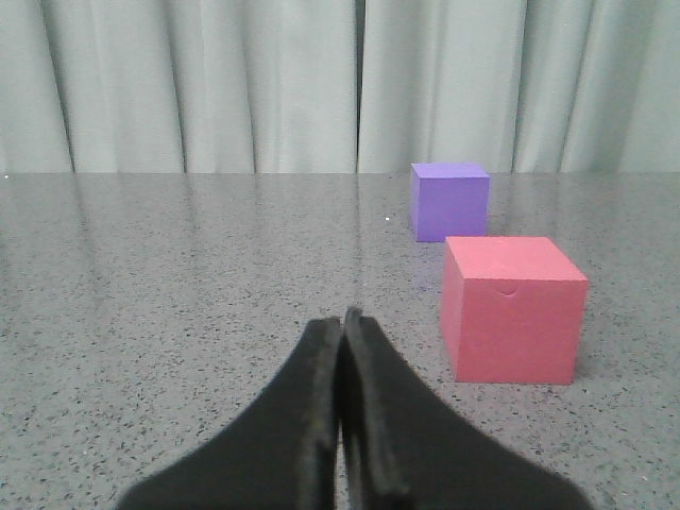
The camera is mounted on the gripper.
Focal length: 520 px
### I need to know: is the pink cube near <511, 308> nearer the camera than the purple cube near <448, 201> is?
Yes.

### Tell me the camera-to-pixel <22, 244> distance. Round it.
0.48 metres.

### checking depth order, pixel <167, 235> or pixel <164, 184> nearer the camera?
Pixel <167, 235>.

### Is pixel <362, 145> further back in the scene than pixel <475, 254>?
Yes.

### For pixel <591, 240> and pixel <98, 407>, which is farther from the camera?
Pixel <591, 240>.

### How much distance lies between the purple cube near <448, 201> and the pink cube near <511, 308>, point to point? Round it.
0.21 metres.

